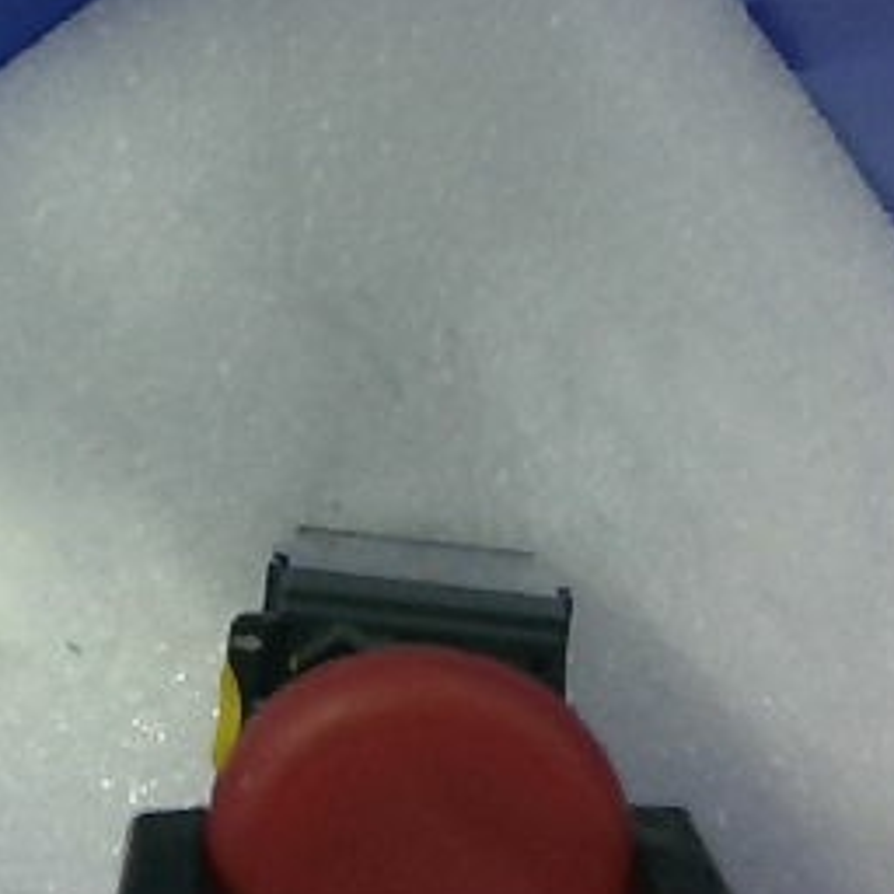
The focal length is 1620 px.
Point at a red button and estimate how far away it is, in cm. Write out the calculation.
Pixel: (417, 808)
Edge pixels: (214, 871), (626, 871)
Apparent span = 626 - 214 = 412 px
Physical span ≈ 3.7 cm
Distance from the camera = focal length × physical span / apparent span = 1620 × 3.7 / 412 = 14.5 cm
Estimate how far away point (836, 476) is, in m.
0.216
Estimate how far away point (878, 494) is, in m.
0.216
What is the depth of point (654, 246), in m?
0.215
